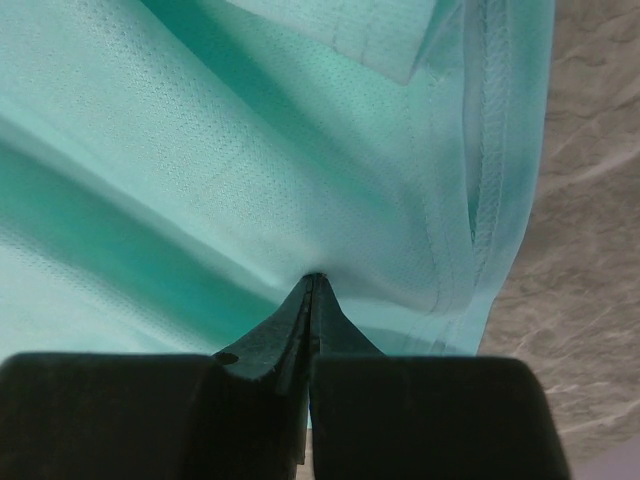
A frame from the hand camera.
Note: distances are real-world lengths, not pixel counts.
Q1. What is the distance between the spot at pixel (318,64) and the spot at pixel (248,274), measured point to point? Answer in a sentence.
A1. The estimated distance from the spot at pixel (248,274) to the spot at pixel (318,64) is 86 millimeters.

Q2. Give the range difference of the spot at pixel (157,326) relative to the spot at pixel (362,127). Answer in a sentence.
A2. The range offset of the spot at pixel (157,326) beyond the spot at pixel (362,127) is 55 millimeters.

Q3. How far from the camera would you say the spot at pixel (607,69) is? Answer in a sentence.
A3. From the viewpoint of this photo, the spot at pixel (607,69) is 108 millimeters away.

Q4. Would you say the spot at pixel (248,274) lies more than 70 millimeters from where the camera is? Return a boolean.
A4. true

Q5. What depth does the camera see the spot at pixel (590,196) at? Answer in a sentence.
A5. Measured from the camera, the spot at pixel (590,196) is 134 millimeters away.

Q6. What's the distance to the spot at pixel (585,202) from the camera position? Answer in a sentence.
A6. Seen from the camera, the spot at pixel (585,202) lies at a depth of 136 millimeters.

